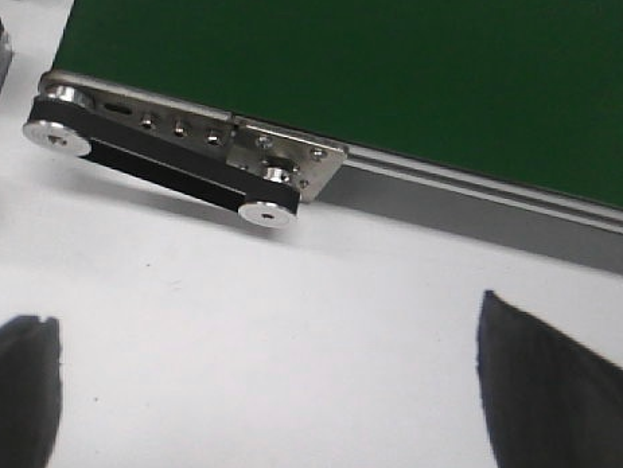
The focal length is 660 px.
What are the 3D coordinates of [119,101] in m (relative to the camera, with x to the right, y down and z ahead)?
(-0.080, -0.055, 0.269)

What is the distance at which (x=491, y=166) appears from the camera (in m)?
0.30

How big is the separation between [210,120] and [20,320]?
0.18 m

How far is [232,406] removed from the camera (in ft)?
1.01

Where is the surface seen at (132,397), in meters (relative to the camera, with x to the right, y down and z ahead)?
(-0.081, 0.074, 0.299)

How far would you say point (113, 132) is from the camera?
0.27 m

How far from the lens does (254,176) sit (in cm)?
29.2

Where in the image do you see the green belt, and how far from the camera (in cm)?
[377, 32], 30.3 cm

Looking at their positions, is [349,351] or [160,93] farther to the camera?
[349,351]

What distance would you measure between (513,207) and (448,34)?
8.7 centimetres

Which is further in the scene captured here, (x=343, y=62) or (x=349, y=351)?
(x=349, y=351)

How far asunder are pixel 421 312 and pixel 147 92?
0.17 metres

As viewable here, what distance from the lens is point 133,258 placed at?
1.041ft

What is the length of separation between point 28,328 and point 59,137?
0.19 m

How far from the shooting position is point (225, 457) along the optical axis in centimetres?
30.1

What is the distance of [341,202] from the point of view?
34.7 cm

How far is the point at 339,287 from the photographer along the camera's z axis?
0.34 metres

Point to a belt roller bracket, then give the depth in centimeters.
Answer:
(175, 153), 27.5 centimeters

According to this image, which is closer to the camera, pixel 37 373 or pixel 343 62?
pixel 37 373
